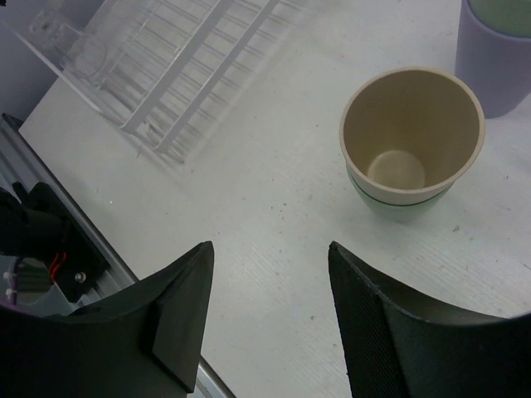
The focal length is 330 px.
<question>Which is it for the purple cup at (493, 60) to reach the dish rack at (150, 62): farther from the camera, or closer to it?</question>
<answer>farther</answer>
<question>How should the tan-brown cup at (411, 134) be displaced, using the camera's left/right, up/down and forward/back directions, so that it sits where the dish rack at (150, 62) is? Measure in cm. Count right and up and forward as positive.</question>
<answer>-29.4, +16.0, +23.5</answer>
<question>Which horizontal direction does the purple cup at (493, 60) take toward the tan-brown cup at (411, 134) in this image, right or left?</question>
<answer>left</answer>
